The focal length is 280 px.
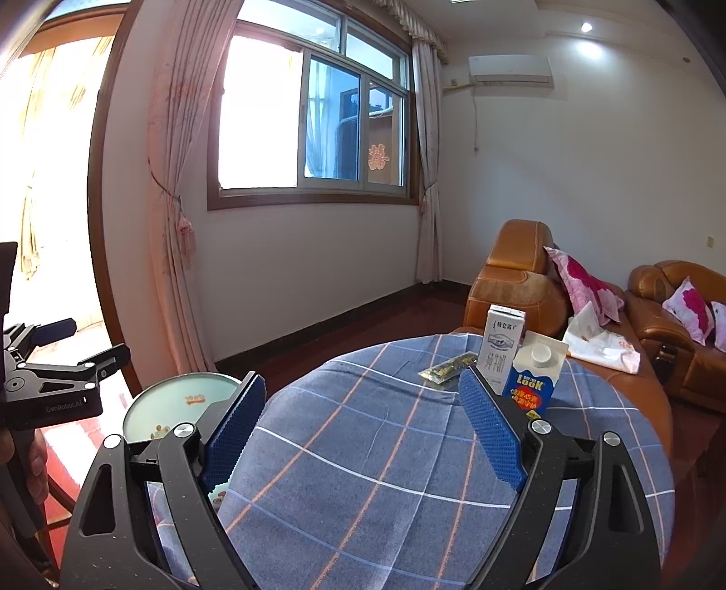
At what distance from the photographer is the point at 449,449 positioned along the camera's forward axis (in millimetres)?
287

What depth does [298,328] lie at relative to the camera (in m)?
1.71

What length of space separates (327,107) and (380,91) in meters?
0.68

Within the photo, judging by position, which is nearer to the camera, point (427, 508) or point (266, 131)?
point (427, 508)

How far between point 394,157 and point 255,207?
1482 mm

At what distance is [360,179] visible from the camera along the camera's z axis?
1.91 m

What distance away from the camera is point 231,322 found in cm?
133.0

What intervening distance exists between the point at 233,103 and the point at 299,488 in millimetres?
1539

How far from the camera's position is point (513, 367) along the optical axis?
1.102 ft

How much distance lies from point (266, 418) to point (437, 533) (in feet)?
0.81

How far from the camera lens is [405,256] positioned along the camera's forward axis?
2475 millimetres

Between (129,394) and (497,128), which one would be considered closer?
(129,394)

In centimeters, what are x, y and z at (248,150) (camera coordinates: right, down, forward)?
(-57.1, -75.9, 122.3)

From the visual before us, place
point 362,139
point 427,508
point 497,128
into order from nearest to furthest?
point 427,508
point 362,139
point 497,128

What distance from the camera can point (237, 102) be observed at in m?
1.07

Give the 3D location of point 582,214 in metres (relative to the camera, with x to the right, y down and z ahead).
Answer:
(1.925, -0.718, 1.771)

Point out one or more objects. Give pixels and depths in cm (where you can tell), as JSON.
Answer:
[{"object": "white milk carton", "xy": [502, 347], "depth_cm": 35.7}, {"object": "cloth", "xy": [363, 454], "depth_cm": 28.4}, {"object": "basin", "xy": [182, 400], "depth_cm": 40.1}, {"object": "white bag", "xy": [599, 341]}, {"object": "flat green wrapper", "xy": [447, 366], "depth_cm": 43.7}, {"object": "blue carton", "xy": [533, 381], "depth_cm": 31.7}]

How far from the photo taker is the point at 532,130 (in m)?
1.84
